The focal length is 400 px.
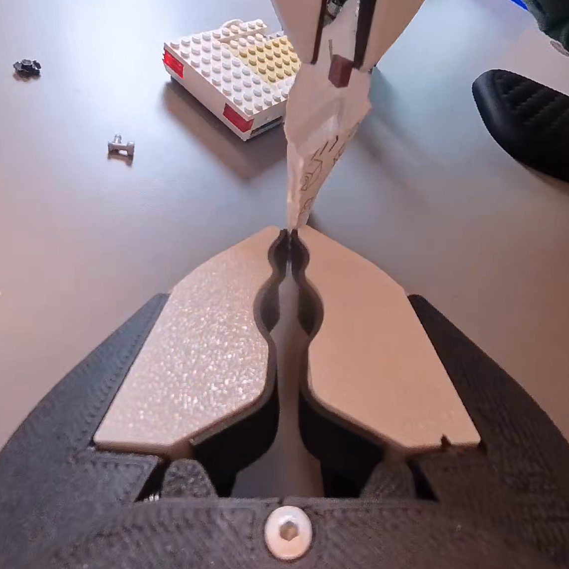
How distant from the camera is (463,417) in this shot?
0.070 meters

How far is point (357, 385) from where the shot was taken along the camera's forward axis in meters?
0.075

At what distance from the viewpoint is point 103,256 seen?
166 millimetres

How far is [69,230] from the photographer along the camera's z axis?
166mm

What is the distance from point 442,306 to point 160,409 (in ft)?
0.605

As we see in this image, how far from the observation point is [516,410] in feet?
0.232

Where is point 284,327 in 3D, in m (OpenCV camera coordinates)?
(0.000, 0.018, 0.180)

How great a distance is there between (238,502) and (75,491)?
0.025 meters

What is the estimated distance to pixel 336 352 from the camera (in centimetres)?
8.1

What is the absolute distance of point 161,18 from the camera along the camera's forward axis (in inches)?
10.08

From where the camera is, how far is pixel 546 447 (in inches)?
2.56

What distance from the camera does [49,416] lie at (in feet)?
0.229

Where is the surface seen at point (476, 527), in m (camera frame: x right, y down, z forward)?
(0.024, 0.030, 0.052)

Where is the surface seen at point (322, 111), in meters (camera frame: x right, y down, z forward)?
(0.012, -0.054, 0.121)
